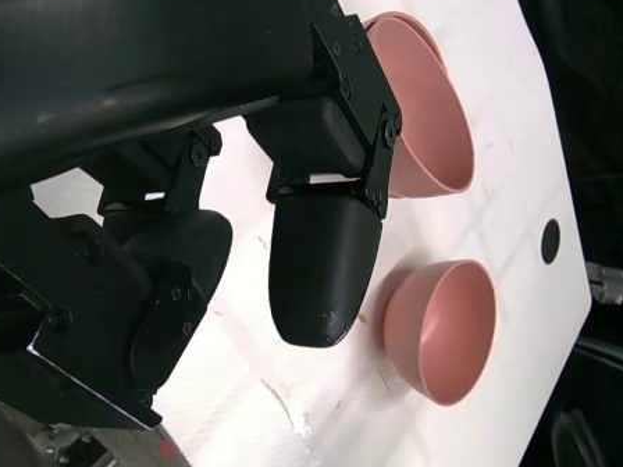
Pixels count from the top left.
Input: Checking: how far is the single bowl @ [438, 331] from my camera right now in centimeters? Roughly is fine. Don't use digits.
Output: Fifty-one centimetres.
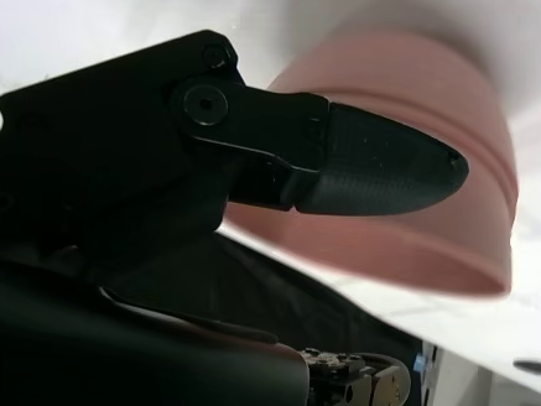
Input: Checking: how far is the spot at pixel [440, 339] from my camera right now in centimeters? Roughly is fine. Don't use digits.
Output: Fifty-eight centimetres.
